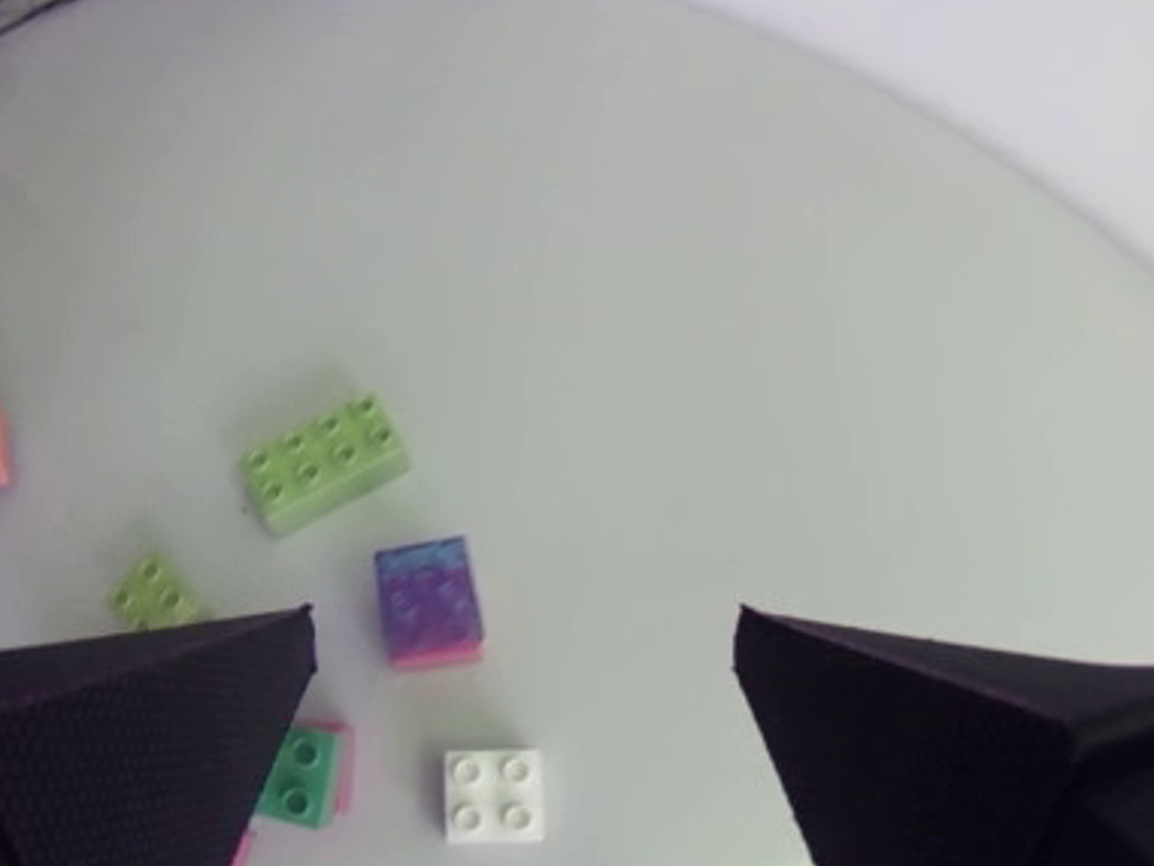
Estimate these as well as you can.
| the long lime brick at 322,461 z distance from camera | 26 cm |
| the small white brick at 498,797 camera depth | 20 cm |
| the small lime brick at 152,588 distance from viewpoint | 23 cm |
